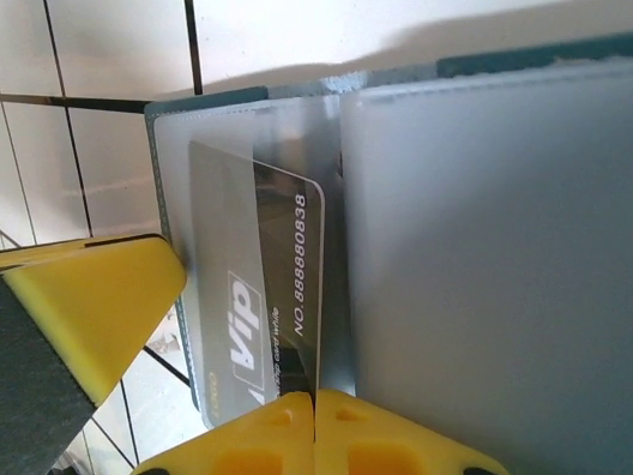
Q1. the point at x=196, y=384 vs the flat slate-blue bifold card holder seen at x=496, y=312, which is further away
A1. The point at x=196, y=384

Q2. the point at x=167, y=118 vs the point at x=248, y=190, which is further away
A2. The point at x=167, y=118

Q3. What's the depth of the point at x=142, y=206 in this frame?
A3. 16.4 cm

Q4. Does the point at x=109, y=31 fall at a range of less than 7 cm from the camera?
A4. No

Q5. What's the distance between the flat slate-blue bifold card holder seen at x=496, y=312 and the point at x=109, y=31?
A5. 14.2 cm

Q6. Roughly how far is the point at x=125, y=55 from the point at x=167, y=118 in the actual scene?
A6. 3.9 cm

